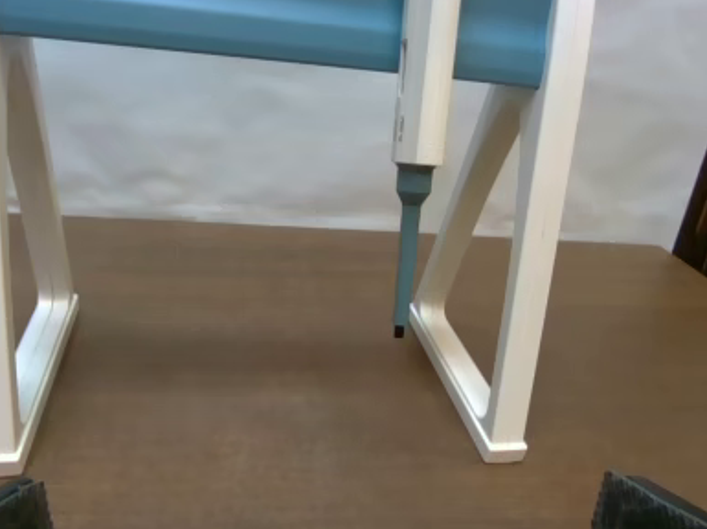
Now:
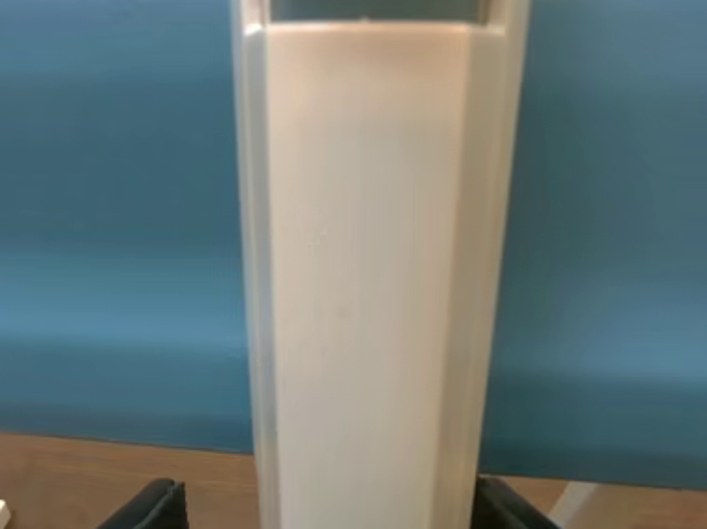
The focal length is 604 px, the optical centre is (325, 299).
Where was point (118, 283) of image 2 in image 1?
[352, 4]
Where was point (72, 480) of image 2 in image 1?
[113, 291]
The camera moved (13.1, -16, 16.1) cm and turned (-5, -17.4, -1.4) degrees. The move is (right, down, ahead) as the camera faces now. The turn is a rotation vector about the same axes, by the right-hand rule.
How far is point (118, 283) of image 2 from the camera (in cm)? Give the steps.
Match in image 1: (352, 4)
Lens distortion: small
Without the rotation = (352, 4) rotated by (5, 17.4, 1.4) degrees = (560, -84)
Shift in x = 560 - 118 = 442 px
Pixels from centre = 560 - 325 = 235 px
Depth = (focal length × move right - pixels from centre × move ahead) / shift = (604 × 13.1 - 235 × 16.1) / 442 = (7912.4 - 3783.5) / 442 = 4128.9 / 442 = 9.3 cm
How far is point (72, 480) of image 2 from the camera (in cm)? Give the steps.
Match in image 1: (113, 291)
Lens distortion: small
Without the rotation = (113, 291) rotated by (5, 17.4, 1.4) degrees = (305, 237)
Shift in y = 237 - 480 = -243 px
Pixels from centre = 237 - 299 = -62 px
Depth = (focal length × move down - pixels from centre × move ahead) / shift = (604 × (-16) - (-62) × 16.1) / (-243) = (-9664 - (-998.2)) / (-243) = -8665.8 / (-243) = 35.7 cm
